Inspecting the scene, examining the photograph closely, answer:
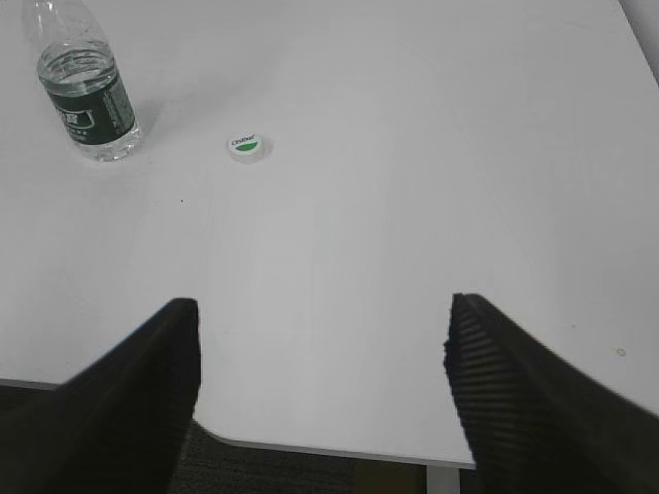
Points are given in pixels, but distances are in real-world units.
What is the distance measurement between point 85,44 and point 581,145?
17.23 inches

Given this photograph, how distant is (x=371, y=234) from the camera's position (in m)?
0.418

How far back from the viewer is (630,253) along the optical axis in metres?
0.411

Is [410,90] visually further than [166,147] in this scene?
Yes

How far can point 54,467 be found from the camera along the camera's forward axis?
6.0cm

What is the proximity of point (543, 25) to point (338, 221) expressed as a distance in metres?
0.379

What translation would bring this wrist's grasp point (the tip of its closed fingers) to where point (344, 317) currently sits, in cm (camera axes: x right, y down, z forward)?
(1.0, 4.0, 25.1)

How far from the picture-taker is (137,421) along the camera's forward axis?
84 mm

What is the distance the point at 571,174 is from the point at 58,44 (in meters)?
0.437

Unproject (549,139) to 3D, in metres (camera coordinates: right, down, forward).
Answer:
(0.208, -0.086, 0.487)

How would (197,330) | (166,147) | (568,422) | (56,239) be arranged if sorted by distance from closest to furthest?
1. (568,422)
2. (197,330)
3. (56,239)
4. (166,147)

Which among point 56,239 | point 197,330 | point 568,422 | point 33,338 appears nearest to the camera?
point 568,422

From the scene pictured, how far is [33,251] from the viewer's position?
15.77 inches

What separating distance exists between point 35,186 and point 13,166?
0.036 metres

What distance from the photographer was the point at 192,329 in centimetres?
11.1

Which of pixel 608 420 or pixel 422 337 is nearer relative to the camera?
pixel 608 420

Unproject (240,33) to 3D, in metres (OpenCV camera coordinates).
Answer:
(-0.104, -0.223, 0.578)

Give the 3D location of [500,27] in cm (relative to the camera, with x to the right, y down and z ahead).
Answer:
(19.7, -23.6, 59.5)

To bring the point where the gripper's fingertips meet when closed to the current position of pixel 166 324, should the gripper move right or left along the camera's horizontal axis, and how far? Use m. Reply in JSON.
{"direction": "left", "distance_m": 0.032}

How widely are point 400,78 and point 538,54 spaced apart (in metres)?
0.164

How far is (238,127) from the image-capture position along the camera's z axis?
489 mm

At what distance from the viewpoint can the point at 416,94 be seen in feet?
1.715

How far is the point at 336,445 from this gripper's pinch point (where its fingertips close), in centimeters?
22.8

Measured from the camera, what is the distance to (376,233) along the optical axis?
41.8 centimetres

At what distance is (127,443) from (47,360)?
0.319 metres

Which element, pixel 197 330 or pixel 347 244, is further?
pixel 347 244

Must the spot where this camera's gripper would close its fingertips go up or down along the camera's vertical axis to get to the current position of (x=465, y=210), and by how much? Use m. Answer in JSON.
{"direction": "up", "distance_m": 0.041}
